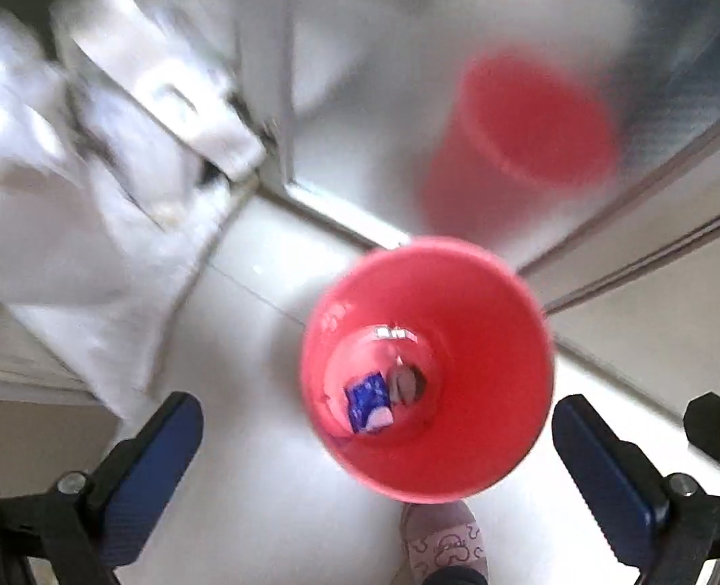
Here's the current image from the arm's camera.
distance camera to the surface at (621, 455)	7.5 centimetres
estimated 3D distance, the surface at (314, 89) to the surface at (321, 15)	7.4 centimetres
the surface at (293, 154) to the surface at (658, 77) straight line	33.0 centimetres
the surface at (658, 77) depth from viewpoint	14.3 centimetres
distance from the surface at (315, 521) to the surface at (207, 269)	32.6 centimetres
the surface at (315, 521) observed depth	43.1 centimetres
